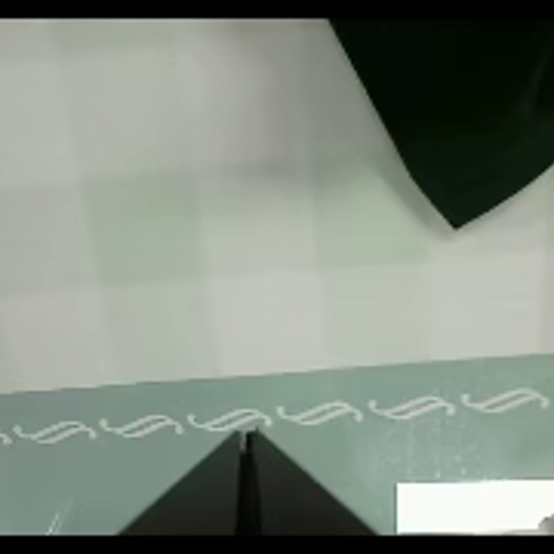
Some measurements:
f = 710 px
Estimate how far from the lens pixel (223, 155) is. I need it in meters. 0.255 meters.
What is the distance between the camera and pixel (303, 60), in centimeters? 24.7 centimeters or so.
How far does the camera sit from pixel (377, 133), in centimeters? 25.5 centimeters, roughly.
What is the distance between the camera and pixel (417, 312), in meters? The camera is 0.273 meters from pixel (417, 312).
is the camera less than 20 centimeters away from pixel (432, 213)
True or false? false
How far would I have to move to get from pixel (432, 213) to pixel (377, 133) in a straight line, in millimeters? That's roughly 36 millimeters.
